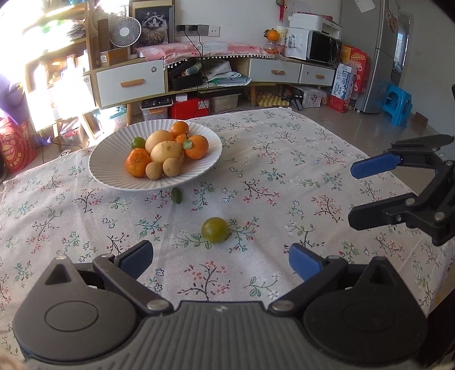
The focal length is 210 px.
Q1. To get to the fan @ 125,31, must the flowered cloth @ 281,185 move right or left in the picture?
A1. Left

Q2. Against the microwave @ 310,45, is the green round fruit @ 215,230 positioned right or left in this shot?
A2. Left

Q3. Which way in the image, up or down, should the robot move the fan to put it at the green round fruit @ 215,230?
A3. Down

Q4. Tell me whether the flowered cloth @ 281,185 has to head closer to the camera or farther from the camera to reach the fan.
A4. Farther

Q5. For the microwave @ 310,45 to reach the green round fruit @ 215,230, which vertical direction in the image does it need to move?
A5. Down

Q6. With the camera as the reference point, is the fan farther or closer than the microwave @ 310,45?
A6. Closer

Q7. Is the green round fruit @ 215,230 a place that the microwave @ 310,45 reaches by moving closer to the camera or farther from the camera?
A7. Closer

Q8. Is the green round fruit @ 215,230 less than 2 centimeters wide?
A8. Nope

